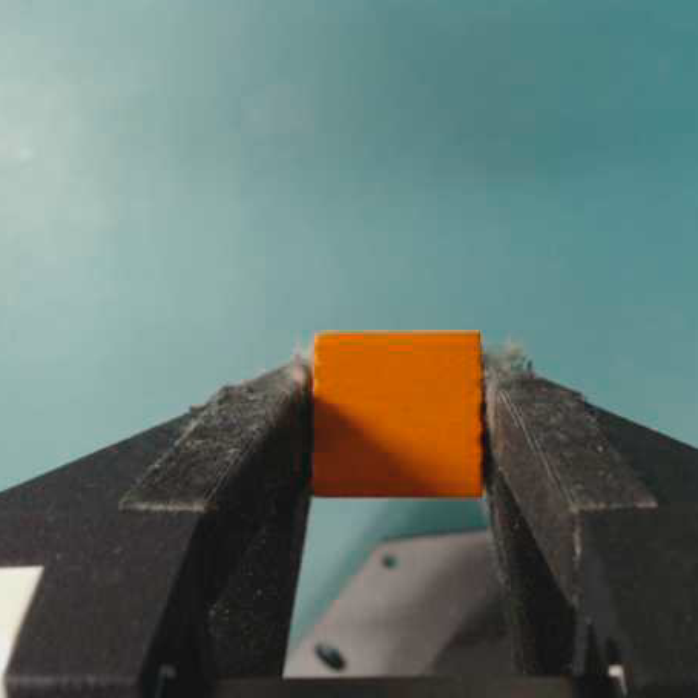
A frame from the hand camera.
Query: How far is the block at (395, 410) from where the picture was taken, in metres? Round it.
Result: 0.14 metres
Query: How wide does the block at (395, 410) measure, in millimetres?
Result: 24 millimetres
